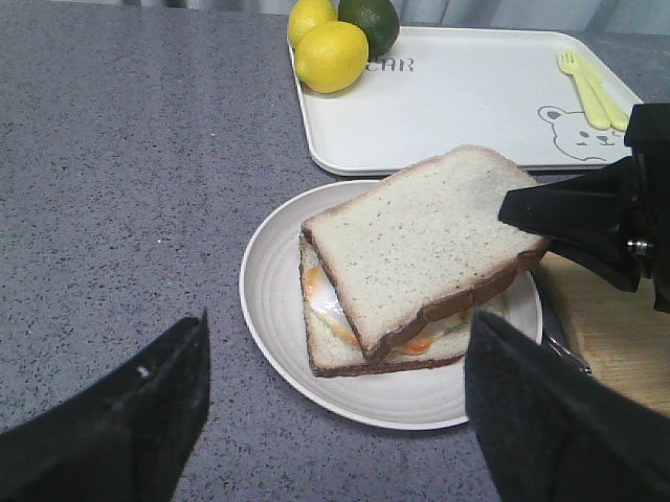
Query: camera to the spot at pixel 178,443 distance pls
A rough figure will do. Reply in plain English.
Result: About 9 centimeters from the camera.
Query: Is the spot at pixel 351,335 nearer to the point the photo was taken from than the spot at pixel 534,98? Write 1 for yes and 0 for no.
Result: 1
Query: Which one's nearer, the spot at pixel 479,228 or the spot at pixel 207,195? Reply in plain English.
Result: That would be the spot at pixel 479,228.
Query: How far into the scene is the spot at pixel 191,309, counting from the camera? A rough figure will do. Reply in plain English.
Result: That's 34 centimeters.
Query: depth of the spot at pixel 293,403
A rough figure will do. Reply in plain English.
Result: It's 30 centimeters away.
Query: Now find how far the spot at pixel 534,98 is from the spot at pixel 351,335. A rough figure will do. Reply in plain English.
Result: Just about 39 centimeters.
